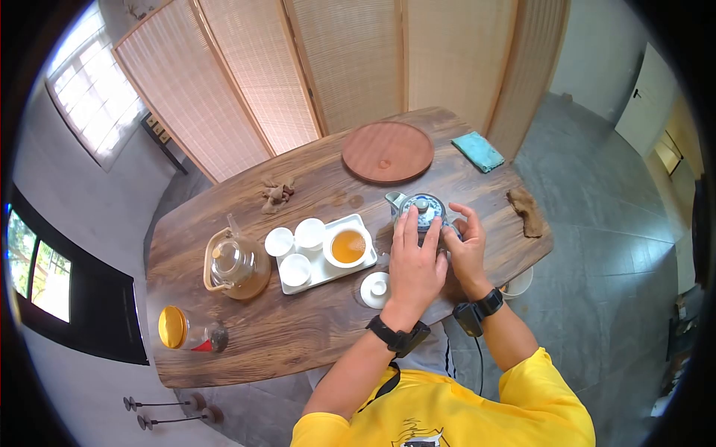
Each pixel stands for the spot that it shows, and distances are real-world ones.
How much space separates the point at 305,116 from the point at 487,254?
0.97 metres

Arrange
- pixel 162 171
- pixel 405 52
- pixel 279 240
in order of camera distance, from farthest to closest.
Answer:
pixel 162 171
pixel 405 52
pixel 279 240

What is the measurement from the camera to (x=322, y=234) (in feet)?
1.48

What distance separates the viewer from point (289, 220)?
1.772 feet

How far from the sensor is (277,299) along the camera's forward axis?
1.492 ft

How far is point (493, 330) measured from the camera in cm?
32.5

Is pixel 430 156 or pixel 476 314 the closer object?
pixel 476 314

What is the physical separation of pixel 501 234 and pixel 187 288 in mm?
816

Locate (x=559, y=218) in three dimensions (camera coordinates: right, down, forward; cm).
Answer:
(134.9, -9.4, 111.2)

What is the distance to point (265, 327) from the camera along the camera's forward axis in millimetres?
428

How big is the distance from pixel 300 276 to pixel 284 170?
13.51 inches

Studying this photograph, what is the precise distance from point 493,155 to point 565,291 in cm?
102.6

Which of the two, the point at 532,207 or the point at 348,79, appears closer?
the point at 532,207

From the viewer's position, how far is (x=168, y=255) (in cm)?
54.2

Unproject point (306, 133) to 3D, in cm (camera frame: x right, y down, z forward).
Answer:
(-27.5, -50.5, 108.4)

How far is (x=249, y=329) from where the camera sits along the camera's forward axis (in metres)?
0.43

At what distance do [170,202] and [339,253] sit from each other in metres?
2.27

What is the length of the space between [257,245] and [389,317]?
0.31 m

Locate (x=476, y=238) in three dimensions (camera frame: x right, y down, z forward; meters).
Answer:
(0.191, 0.011, 0.344)

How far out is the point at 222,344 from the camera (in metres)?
0.40

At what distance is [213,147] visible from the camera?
1.19 meters

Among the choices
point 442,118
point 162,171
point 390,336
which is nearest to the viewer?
point 390,336

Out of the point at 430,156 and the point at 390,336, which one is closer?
the point at 390,336
